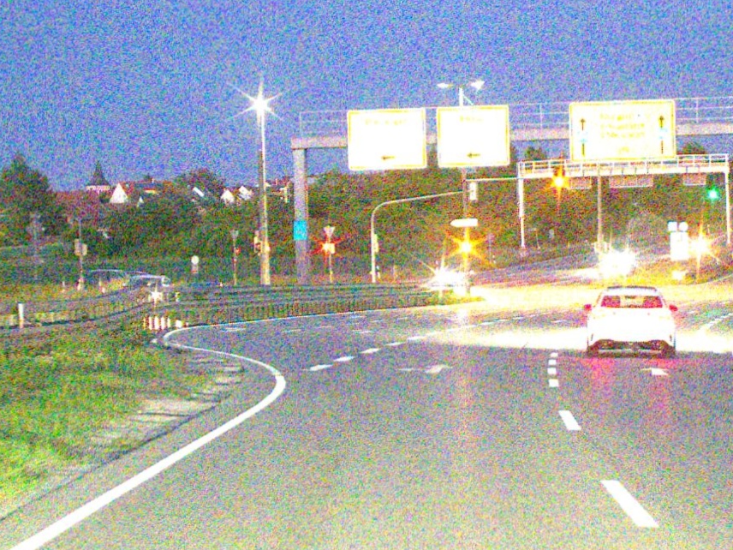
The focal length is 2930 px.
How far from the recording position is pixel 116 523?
17988mm

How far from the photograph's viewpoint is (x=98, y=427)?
2824 cm

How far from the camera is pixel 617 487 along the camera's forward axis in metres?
20.5

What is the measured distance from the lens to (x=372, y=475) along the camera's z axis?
22130mm

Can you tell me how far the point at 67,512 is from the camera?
736 inches

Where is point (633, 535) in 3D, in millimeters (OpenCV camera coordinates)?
(1535, 1494, 16858)

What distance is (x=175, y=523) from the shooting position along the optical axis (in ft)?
58.7

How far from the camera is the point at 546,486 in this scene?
68.6 ft

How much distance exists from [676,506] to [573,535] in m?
2.33

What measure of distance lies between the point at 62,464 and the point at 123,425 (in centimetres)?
635

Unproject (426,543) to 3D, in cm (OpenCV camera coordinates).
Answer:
(34, 150, 1643)

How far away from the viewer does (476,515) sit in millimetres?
18386

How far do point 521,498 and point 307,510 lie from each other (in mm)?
1663

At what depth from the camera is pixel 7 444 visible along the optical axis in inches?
934

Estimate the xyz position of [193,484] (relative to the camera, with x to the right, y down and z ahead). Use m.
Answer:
(-1.25, 1.51, 21.30)

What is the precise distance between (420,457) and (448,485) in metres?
3.29
